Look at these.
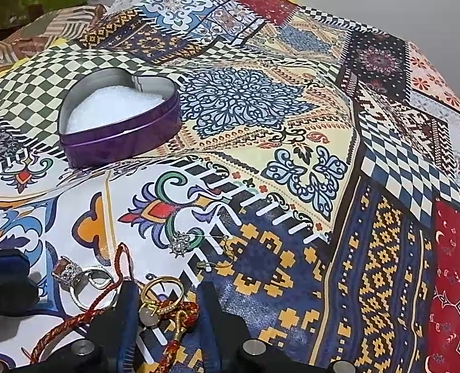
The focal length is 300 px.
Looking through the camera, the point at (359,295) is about 153mm away.
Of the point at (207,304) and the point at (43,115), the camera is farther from the point at (43,115).
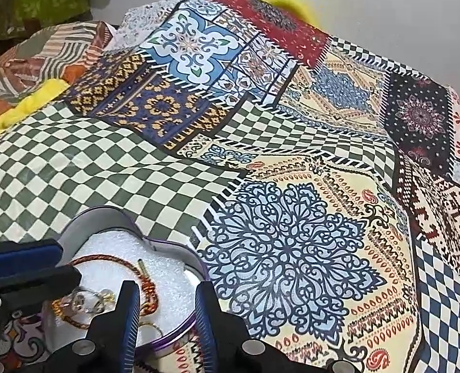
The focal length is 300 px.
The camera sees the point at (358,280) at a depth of 183mm.
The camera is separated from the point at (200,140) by 317mm.
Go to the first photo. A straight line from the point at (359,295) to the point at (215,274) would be 89mm long.
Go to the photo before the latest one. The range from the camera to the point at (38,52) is 763mm.
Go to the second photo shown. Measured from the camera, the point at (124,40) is 425mm away.
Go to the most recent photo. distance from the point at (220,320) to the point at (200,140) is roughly 246mm
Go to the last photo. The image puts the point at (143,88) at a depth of 357mm.
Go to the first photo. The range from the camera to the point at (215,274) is 130mm.
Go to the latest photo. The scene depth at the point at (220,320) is 91mm.
